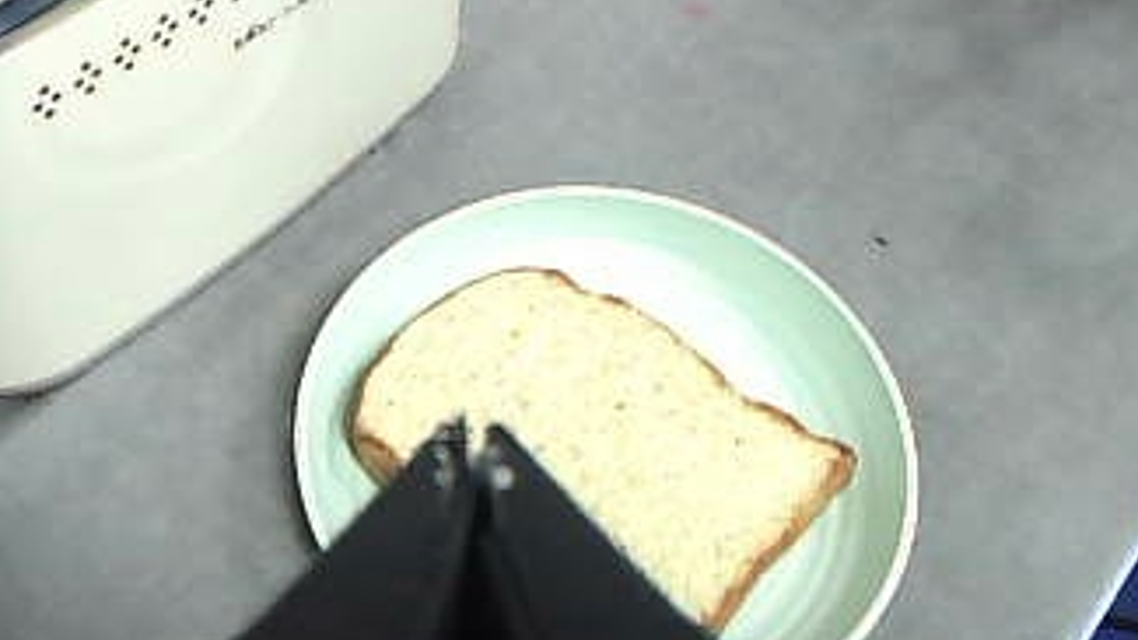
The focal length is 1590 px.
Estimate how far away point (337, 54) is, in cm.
53.4
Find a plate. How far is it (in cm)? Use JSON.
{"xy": [751, 309], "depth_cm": 56.4}
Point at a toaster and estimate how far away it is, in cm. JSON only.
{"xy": [29, 64], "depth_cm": 41.6}
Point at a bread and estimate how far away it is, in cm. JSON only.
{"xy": [698, 477], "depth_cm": 52.0}
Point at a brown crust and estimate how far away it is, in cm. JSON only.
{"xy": [730, 606], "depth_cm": 49.1}
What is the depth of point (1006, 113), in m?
0.646
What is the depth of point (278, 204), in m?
0.564
